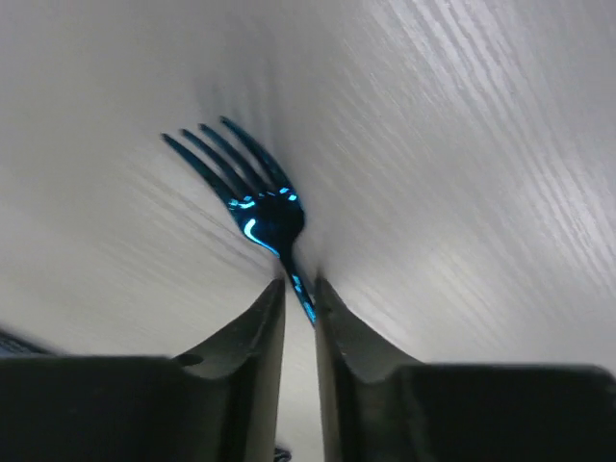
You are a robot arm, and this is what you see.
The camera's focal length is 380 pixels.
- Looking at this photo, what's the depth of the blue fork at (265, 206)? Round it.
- 12 centimeters
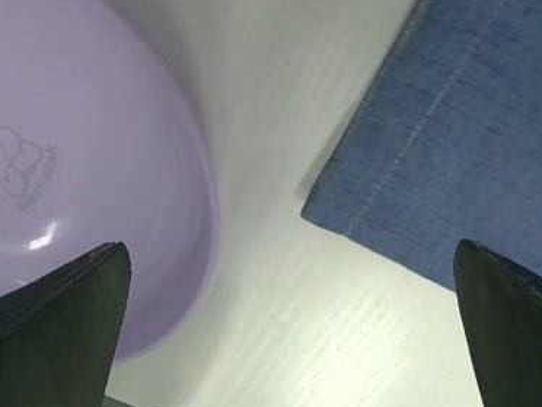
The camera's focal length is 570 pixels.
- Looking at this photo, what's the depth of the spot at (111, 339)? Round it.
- 14 centimeters
